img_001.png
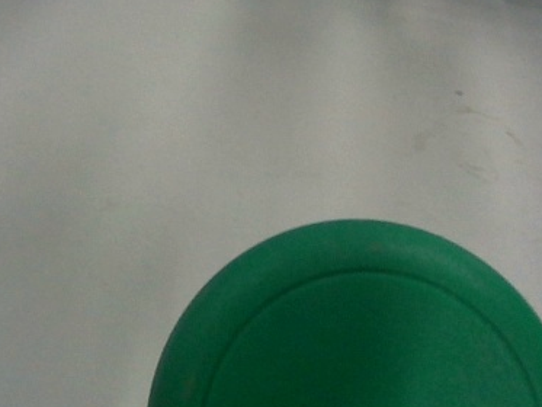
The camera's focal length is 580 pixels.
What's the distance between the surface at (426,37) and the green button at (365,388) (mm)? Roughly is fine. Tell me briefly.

It's about 443 mm.

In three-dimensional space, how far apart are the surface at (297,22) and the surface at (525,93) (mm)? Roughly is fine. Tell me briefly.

approx 180 mm

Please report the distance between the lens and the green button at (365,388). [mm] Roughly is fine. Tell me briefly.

Depth: 68 mm.

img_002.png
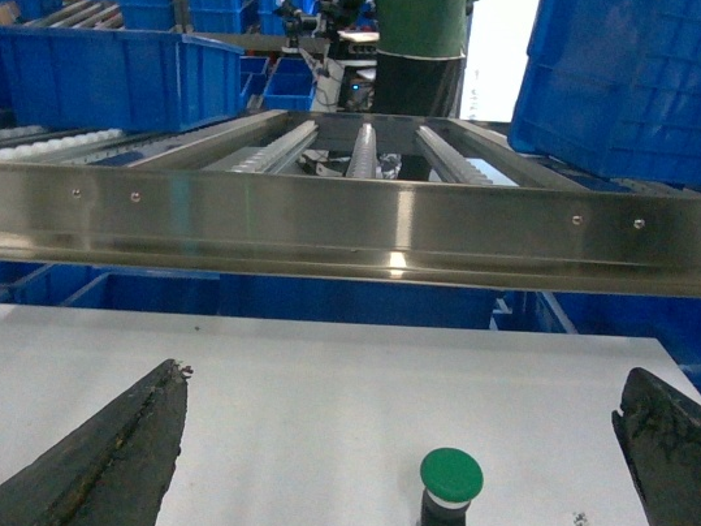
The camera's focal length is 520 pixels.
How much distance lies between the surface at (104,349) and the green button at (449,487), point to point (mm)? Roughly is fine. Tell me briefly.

~372 mm

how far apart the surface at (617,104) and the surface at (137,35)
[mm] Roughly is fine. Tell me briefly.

I'd say 768 mm.

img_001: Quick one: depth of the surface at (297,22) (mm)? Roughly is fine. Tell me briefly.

Approximately 456 mm.

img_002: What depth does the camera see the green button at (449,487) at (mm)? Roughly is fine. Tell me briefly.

305 mm.

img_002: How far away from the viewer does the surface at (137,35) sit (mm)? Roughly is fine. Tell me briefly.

889 mm, roughly.

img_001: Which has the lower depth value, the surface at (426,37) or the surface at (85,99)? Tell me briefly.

The surface at (85,99) is in front.

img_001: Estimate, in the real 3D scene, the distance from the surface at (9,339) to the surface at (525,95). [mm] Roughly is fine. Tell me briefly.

~382 mm

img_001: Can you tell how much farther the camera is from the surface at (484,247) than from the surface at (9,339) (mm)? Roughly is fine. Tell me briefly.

78 mm behind.

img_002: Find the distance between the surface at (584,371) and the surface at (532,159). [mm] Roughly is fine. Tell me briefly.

roughly 284 mm

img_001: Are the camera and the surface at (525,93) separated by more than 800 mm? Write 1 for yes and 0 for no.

0

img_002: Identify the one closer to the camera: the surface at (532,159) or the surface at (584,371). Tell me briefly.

The closer one is the surface at (584,371).

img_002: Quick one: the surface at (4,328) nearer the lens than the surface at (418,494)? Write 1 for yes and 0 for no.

0

